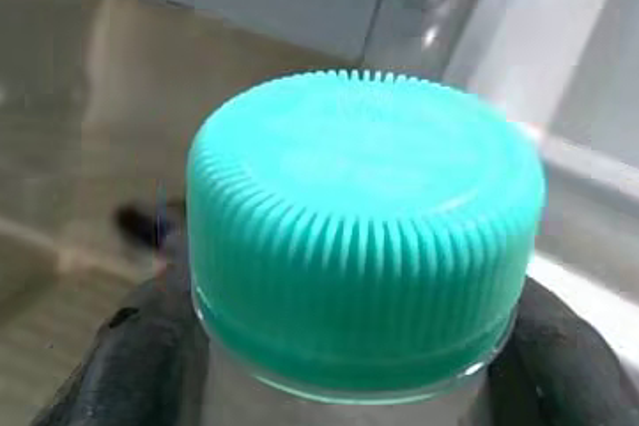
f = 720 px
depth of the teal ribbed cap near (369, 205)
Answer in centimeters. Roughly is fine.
6
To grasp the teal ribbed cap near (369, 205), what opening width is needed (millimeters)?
32
